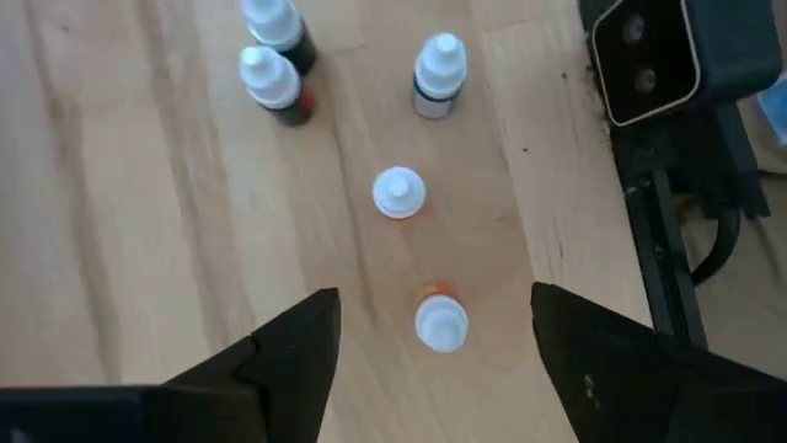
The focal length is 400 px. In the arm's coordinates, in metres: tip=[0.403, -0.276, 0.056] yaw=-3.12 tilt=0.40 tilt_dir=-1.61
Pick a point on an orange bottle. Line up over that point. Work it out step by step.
Orange bottle: at (438, 318)
Where the gripper would land: (417, 278)
Gap right in the image ≈ 0.004 m
Gap up in the image ≈ -0.010 m
Image right, in the arm's axes = (cos(yaw), sin(yaw)) = (cos(-3.12), sin(-3.12)) = (-1.000, -0.022)
Image up, in the arm's axes = (-sin(yaw), cos(yaw)) = (0.022, -1.000)
Move = gap right * image right + gap up * image up = 0.004 * (-1.000, -0.022) + (-0.010) * (0.022, -1.000) = (-0.004, 0.010) m
Target = tip + move = (0.403, -0.276) + (-0.004, 0.010) = (0.399, -0.266) m
Distance to move = sqrt((-0.004)^2 + 0.010^2) = 0.011 m
Lined up already (within 0.02 m)? 0.011 < 0.02, so yes
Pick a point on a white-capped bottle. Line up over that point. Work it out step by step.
White-capped bottle: at (397, 193)
Where the gripper would land: (417, 278)
Gap right in the image ≈ -0.008 m
Gap up in the image ≈ 0.029 m
Image right, in the arm's axes = (cos(yaw), sin(yaw)) = (cos(-3.12), sin(-3.12)) = (-1.000, -0.022)
Image up, in the arm's axes = (-sin(yaw), cos(yaw)) = (0.022, -1.000)
Move = gap right * image right + gap up * image up = -0.008 * (-1.000, -0.022) + 0.029 * (0.022, -1.000) = (0.009, -0.029) m
Target = tip + move = (0.403, -0.276) + (0.009, -0.029) = (0.412, -0.305) m
Distance to move = sqrt(0.009^2 + (-0.029)^2) = 0.030 m
Lined up already (within 0.02 m)? 0.030 >= 0.02, so no
